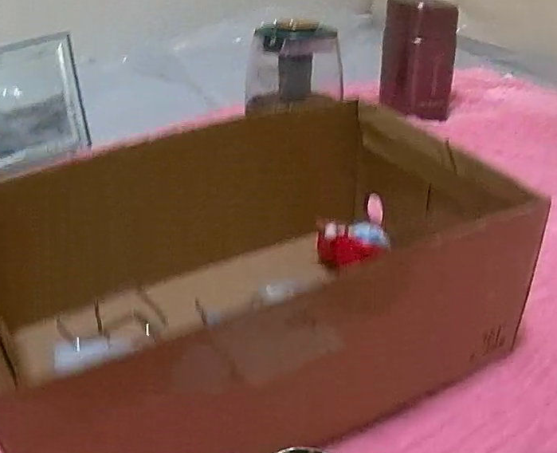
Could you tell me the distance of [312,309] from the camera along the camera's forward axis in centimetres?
27.6

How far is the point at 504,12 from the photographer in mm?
1380

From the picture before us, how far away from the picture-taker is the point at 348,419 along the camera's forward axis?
0.335m

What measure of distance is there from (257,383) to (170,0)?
1.297 m

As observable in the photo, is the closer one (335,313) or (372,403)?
(335,313)

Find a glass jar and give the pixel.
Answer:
(295, 68)

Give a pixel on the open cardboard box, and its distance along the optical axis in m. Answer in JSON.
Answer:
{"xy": [243, 371], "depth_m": 0.272}

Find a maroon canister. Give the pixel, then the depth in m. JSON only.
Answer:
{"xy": [420, 58], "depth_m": 0.845}

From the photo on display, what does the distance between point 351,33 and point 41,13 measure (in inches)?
30.70

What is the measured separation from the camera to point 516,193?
36.1 cm

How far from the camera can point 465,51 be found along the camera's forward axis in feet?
4.590

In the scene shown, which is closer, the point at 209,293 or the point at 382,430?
the point at 382,430

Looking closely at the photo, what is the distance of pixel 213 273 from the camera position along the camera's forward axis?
497mm

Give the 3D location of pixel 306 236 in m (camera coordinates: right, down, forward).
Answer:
(0.025, 0.009, 0.541)

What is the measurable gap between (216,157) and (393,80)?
19.71 inches

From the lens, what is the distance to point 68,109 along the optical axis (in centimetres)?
78.4

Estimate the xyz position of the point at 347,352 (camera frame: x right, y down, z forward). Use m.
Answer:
(0.036, 0.065, 0.303)

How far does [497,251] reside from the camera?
1.091 ft

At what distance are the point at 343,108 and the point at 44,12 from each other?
3.317 ft

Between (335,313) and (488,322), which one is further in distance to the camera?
(488,322)
